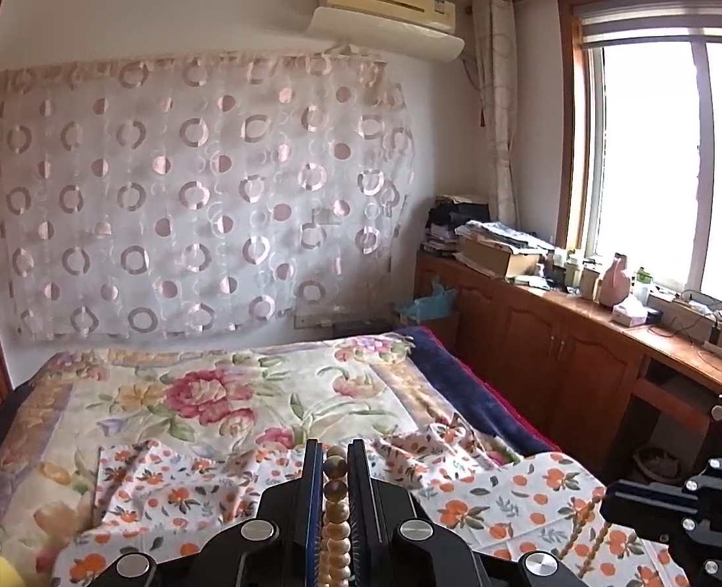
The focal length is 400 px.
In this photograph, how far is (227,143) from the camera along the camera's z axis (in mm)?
1852

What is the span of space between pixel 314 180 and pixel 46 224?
142.5 cm

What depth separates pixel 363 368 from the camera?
53.01 inches

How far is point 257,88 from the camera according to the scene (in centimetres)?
183.1

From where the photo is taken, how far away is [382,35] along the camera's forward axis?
1.902m

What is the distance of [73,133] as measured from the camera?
4.913 ft

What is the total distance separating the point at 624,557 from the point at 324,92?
220.3 centimetres

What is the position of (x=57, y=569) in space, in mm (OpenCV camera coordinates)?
(-307, 265, 244)

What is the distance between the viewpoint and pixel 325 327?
2317mm

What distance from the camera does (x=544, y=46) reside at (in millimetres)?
1794

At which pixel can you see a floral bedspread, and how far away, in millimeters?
(231, 398), 1094 millimeters

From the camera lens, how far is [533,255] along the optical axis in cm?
182.6

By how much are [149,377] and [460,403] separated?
0.987 m

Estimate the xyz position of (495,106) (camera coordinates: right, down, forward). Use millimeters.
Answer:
(761, -1077, 2022)

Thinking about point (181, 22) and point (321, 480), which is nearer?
point (321, 480)

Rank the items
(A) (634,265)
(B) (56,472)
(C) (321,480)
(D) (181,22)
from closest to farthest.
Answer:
1. (C) (321,480)
2. (B) (56,472)
3. (A) (634,265)
4. (D) (181,22)

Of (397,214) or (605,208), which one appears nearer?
(605,208)

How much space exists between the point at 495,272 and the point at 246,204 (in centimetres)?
127.6

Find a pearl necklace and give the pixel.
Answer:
[332,553]
